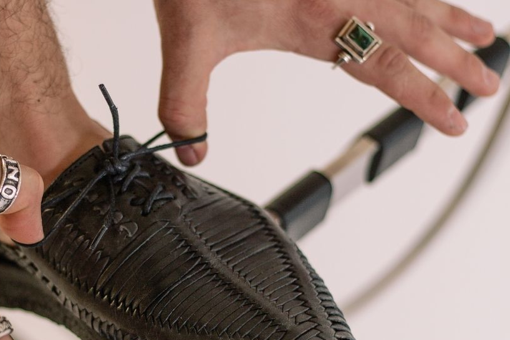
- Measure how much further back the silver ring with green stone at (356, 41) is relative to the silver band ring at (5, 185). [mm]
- 150 millimetres
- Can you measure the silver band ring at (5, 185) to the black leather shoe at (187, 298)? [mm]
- 95 millimetres
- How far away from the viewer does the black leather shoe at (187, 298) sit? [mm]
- 567 millimetres
